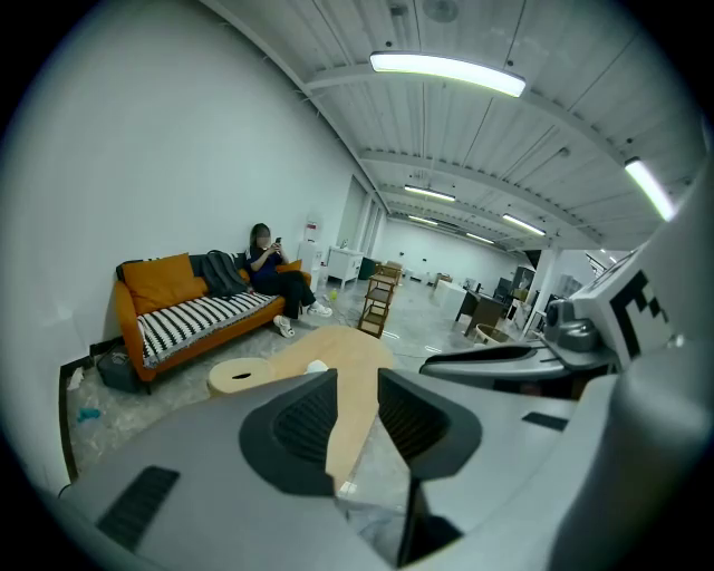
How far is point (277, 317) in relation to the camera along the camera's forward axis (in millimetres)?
1467

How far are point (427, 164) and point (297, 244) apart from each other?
266.8 centimetres

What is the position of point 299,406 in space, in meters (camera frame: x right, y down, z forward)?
(-0.028, 0.059, 0.070)

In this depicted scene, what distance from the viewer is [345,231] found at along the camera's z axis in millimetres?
3967

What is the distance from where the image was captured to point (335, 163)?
257.8 centimetres

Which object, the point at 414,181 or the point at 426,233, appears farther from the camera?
the point at 426,233

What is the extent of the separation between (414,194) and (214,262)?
14.978 feet

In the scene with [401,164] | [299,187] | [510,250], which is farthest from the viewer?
[510,250]

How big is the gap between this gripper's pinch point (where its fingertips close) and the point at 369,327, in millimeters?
1859

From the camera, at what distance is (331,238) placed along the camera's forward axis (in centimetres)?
336.6

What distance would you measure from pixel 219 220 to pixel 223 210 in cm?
10.2

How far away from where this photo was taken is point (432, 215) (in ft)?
15.485

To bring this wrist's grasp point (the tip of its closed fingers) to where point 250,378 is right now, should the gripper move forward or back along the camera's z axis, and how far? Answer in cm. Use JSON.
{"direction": "forward", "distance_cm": 33.3}

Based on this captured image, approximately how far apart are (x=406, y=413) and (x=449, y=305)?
4199 mm

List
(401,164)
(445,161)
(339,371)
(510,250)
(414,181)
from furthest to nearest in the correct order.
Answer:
(510,250) → (414,181) → (401,164) → (445,161) → (339,371)

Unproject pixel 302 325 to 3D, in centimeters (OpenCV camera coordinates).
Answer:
(-59.5, 43.4, 178.4)

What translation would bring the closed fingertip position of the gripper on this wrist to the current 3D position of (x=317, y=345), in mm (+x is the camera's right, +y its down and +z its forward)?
(-215, 259, 735)

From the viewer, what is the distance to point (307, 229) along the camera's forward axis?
243.9 centimetres

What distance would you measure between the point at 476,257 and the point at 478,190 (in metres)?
2.358

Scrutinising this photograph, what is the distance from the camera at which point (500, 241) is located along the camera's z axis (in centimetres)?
430.1

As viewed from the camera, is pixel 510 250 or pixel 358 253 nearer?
pixel 358 253

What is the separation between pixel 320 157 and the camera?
7.181 feet

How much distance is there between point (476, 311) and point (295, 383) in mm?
3039

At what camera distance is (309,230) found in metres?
2.436

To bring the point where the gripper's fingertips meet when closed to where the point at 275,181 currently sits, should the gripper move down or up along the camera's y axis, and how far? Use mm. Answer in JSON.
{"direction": "up", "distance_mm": 1267}

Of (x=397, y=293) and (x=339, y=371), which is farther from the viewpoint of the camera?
(x=397, y=293)

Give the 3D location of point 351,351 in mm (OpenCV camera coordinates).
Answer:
(-25, 353, 862)
